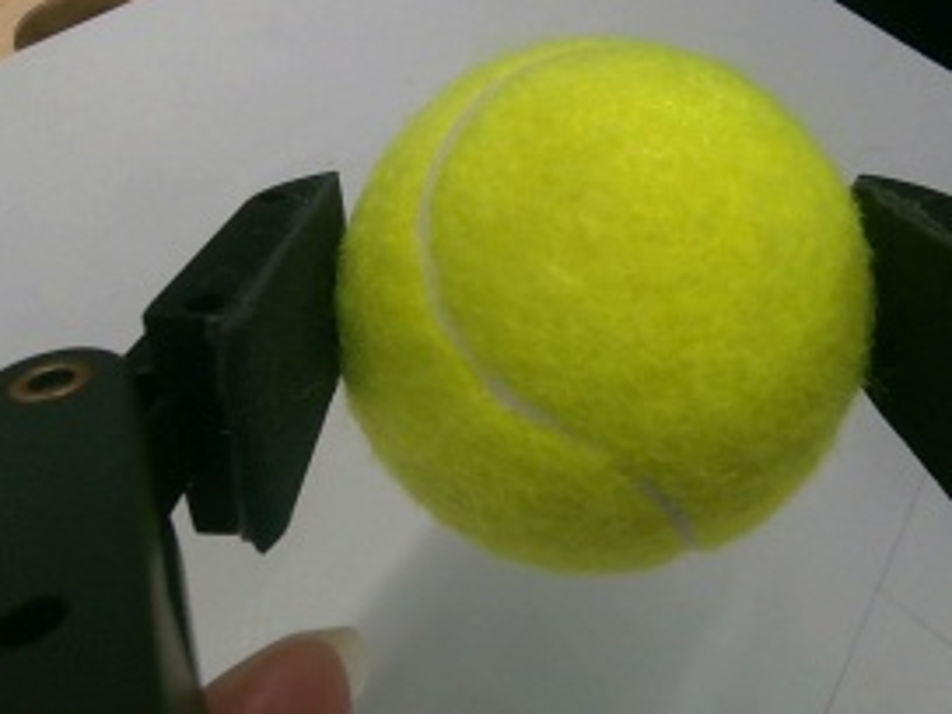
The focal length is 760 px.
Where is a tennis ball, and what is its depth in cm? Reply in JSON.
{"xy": [603, 264], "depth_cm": 8.6}
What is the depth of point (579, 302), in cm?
8.5
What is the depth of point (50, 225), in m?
0.21
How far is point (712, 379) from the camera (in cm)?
8.6
